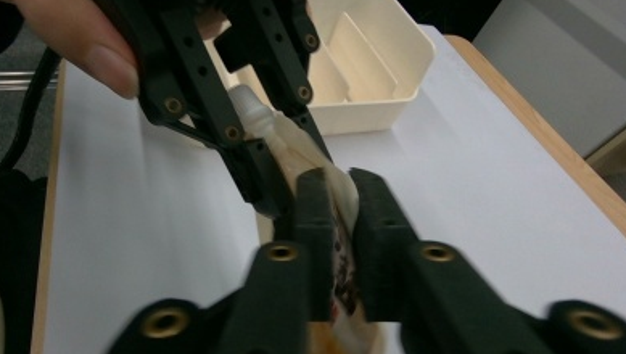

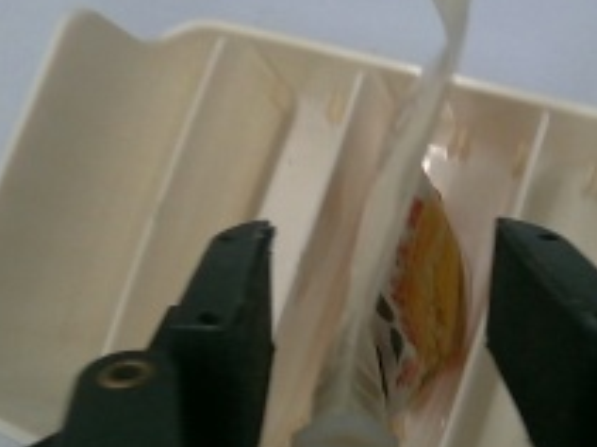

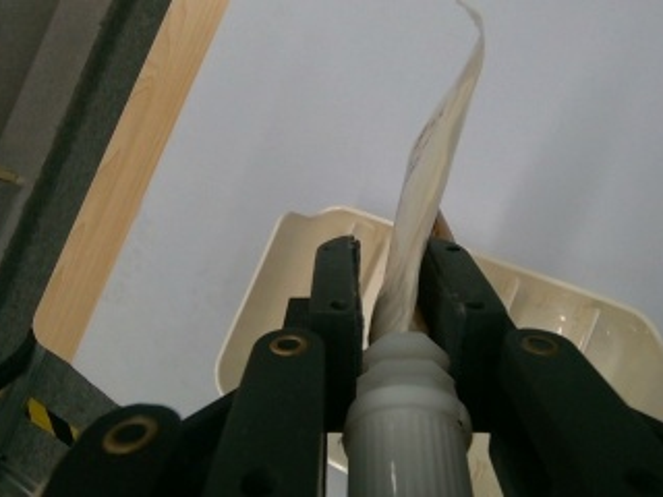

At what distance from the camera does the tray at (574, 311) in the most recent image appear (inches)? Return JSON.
{"answer_in": 11.2}
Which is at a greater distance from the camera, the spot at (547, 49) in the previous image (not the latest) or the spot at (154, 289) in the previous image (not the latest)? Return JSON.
{"answer": "spot at (547, 49) in the previous image (not the latest)"}
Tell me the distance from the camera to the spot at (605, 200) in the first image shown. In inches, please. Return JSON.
{"answer_in": 16.4}
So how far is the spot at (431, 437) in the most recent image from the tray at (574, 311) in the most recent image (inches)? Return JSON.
{"answer_in": 10.3}
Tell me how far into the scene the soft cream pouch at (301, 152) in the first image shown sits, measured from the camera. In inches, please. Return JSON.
{"answer_in": 4.4}
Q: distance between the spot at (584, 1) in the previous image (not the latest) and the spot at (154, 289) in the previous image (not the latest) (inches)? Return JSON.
{"answer_in": 7.7}
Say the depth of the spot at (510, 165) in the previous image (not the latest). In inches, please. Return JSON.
{"answer_in": 8.8}
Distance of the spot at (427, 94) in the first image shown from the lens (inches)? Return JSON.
{"answer_in": 16.9}
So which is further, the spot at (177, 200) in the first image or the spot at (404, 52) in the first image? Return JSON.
{"answer": "spot at (404, 52) in the first image"}
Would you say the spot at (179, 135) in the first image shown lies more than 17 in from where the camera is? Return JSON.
{"answer": false}
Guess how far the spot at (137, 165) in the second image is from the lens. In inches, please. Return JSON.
{"answer_in": 8.9}
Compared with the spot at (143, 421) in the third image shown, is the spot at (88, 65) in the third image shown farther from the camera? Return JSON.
{"answer": true}
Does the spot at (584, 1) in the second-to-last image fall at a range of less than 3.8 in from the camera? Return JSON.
{"answer": false}
